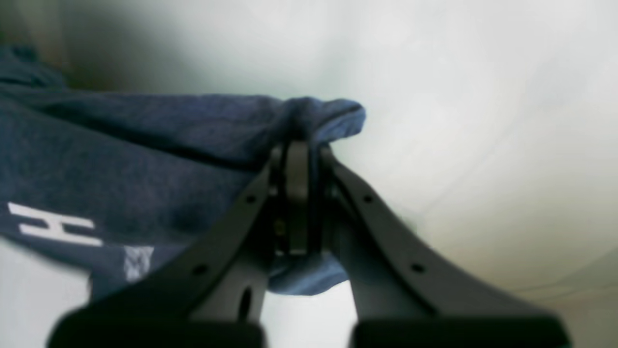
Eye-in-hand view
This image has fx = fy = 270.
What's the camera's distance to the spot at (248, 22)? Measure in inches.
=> 9.3 in, roughly.
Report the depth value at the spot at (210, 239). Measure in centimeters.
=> I'd estimate 6.7 cm.
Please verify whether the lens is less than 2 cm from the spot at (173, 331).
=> No
